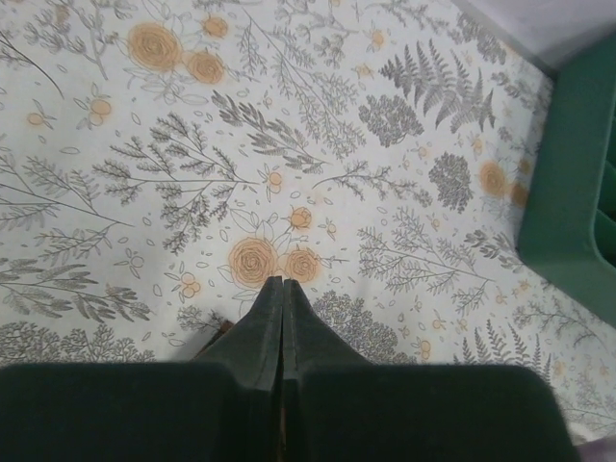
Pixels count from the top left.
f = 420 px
Can you tell how far point x=382, y=258 is from the camera?
37.3 cm

How far away from the viewer does point x=345, y=28 sit?
39.9 cm

how far apart point x=406, y=65 and point x=147, y=292
33.2 cm

Estimate how far from the lens point x=186, y=94 is.
31.7 cm

How far away from the viewer does point x=147, y=292 sit?
28.1 cm

What margin of depth does point x=406, y=65 have over point x=249, y=346?
34.1 cm

What's the distance from my viewpoint to point x=318, y=338?
9.2 cm

